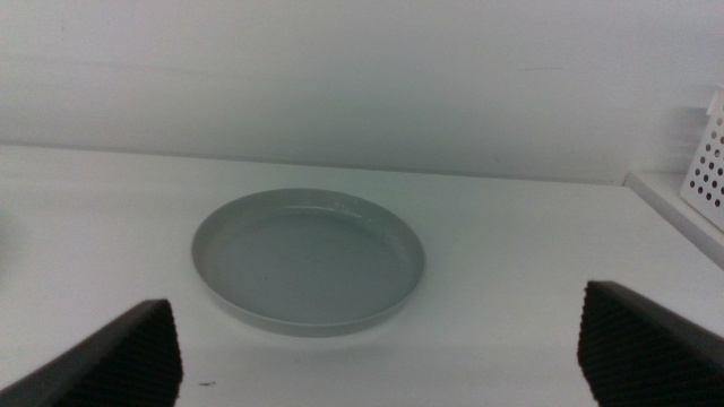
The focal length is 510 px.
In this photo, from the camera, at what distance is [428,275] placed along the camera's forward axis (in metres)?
0.433

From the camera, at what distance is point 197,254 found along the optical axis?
1.329ft

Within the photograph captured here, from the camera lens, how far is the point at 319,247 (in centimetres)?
44.8

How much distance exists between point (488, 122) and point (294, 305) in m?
0.378

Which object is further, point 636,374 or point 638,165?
point 638,165

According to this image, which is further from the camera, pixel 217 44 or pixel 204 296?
pixel 217 44

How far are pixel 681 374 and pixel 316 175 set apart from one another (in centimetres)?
49.9

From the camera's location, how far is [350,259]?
0.439 meters

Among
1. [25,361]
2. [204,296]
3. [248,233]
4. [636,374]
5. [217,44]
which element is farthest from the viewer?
[217,44]

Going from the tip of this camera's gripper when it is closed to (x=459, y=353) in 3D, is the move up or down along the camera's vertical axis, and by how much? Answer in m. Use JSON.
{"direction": "down", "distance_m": 0.072}

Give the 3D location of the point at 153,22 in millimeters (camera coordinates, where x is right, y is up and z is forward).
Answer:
(-213, 195, 544)

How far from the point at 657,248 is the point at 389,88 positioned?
1.094ft

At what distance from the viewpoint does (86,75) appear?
56.6cm

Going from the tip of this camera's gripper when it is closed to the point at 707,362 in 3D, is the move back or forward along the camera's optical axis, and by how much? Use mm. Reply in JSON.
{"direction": "back", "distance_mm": 32}

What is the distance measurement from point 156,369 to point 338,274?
314mm

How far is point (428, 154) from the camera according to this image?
2.145 feet

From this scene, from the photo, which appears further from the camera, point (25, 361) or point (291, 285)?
point (291, 285)

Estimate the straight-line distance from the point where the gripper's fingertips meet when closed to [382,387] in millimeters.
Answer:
224

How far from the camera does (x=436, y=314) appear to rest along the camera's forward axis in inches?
15.43

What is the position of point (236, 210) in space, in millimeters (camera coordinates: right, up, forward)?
(-108, -4, 469)

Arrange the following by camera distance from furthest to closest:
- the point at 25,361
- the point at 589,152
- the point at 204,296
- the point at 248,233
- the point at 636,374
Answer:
the point at 589,152
the point at 248,233
the point at 204,296
the point at 25,361
the point at 636,374

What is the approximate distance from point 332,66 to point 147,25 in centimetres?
20.0

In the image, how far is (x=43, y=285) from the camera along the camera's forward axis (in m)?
0.361

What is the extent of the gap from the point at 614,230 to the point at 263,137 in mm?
410

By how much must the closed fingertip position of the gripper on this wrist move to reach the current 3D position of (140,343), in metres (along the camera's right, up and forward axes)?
(-0.049, 0.005, -0.018)

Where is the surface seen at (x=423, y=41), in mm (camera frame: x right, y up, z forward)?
(78, 186, 577)

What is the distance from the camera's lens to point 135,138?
0.609 m
